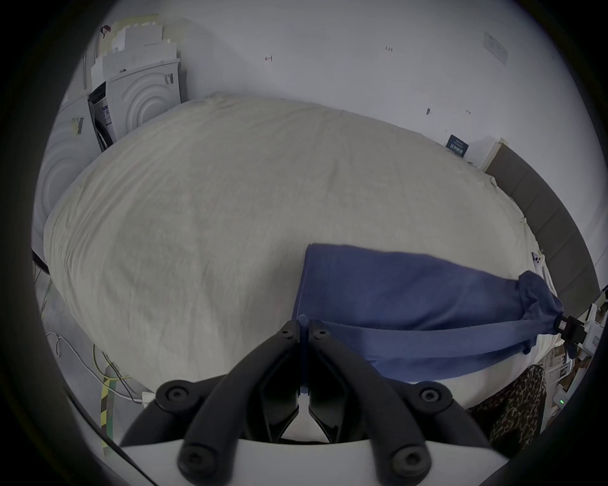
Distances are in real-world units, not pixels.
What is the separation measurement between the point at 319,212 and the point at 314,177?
0.081 metres

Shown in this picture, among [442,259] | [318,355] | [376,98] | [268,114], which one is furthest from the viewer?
[376,98]

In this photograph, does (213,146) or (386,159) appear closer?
(213,146)

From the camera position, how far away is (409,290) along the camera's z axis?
0.180 m

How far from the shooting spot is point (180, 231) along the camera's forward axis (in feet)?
0.627

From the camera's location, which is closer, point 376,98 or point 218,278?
point 218,278

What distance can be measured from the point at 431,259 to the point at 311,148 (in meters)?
0.316

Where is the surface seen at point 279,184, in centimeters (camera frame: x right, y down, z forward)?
(-3.9, -9.1, 26.5)

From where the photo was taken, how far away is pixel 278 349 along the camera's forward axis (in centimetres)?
7.5

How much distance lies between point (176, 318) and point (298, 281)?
0.129 meters

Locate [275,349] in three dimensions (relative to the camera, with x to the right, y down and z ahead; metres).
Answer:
(-0.014, 0.050, 0.075)

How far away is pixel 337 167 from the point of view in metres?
0.317

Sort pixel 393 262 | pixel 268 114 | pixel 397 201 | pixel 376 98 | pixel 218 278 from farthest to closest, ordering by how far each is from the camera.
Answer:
pixel 376 98
pixel 268 114
pixel 397 201
pixel 393 262
pixel 218 278

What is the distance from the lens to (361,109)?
0.824 meters

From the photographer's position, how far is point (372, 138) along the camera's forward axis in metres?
0.479

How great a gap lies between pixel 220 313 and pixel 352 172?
0.310 metres

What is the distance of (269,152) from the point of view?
32.0cm

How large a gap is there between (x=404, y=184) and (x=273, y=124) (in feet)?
1.253

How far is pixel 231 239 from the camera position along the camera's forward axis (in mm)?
196

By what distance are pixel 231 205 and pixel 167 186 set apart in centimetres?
14.1

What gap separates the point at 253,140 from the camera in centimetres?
35.2

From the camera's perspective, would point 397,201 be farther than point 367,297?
Yes

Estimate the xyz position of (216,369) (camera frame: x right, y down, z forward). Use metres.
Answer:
(-0.074, 0.107, 0.116)
